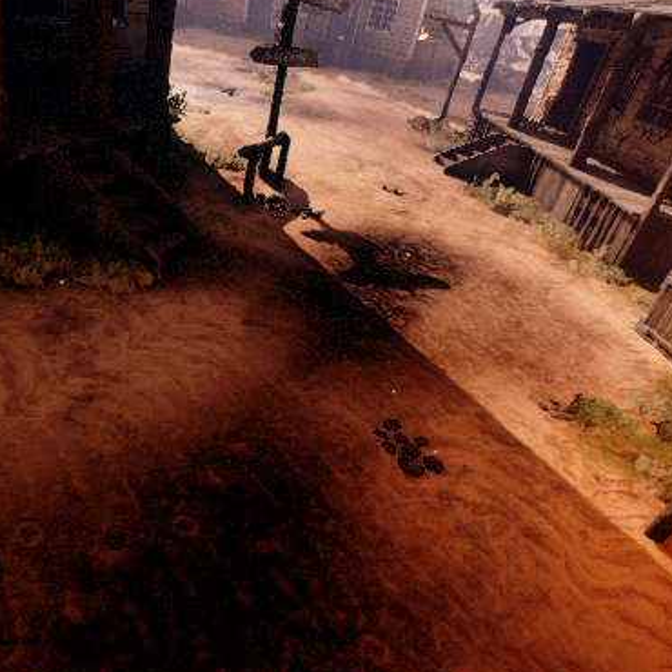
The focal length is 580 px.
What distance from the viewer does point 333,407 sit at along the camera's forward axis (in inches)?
211

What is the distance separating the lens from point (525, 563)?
4.31m

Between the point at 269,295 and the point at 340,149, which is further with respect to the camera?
the point at 340,149

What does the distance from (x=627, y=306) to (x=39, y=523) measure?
8.98m

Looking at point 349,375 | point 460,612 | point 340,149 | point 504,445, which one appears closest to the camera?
point 460,612

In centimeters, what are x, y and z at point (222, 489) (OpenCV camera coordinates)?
(-85, 114, 413)

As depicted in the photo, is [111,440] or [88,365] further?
[88,365]

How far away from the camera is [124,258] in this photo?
673 centimetres

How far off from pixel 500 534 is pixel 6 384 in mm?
4101

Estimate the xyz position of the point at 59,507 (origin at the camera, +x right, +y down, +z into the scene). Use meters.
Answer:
(-1.85, 1.15, 3.57)

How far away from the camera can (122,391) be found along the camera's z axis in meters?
4.75

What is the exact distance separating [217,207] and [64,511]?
259 inches

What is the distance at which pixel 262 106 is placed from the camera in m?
18.0

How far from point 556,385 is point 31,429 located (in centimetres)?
544

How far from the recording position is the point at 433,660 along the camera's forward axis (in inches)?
135

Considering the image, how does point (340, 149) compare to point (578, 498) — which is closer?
point (578, 498)

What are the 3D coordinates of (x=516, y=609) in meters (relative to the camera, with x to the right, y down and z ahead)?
(1.16, 1.82, 3.95)

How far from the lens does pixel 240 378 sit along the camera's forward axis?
540 centimetres

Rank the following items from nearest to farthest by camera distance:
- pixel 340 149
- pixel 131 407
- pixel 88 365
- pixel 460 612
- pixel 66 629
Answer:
pixel 66 629, pixel 460 612, pixel 131 407, pixel 88 365, pixel 340 149

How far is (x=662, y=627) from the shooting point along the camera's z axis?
13.8ft

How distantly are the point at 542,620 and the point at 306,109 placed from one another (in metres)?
17.7

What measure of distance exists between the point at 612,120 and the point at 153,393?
1433cm

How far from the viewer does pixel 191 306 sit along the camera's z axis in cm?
636
